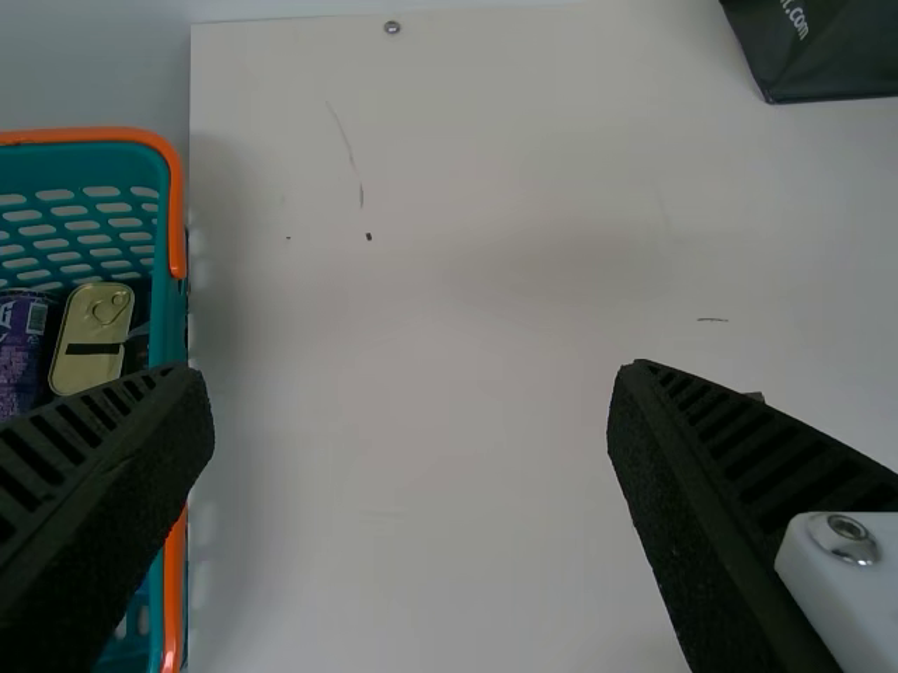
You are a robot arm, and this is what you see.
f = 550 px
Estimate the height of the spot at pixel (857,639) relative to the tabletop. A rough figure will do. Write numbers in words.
two hundred ninety-six millimetres
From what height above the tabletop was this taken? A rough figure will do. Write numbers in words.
three hundred fifty-five millimetres
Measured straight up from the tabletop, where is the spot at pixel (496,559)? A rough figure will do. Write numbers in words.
zero millimetres
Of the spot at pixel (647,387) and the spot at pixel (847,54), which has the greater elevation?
the spot at pixel (647,387)
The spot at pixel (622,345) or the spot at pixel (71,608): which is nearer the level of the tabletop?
the spot at pixel (622,345)
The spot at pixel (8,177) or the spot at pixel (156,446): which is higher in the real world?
the spot at pixel (156,446)
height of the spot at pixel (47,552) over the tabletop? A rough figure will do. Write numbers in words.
two hundred eighty millimetres
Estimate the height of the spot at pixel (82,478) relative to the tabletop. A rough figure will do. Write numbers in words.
two hundred seventy-two millimetres
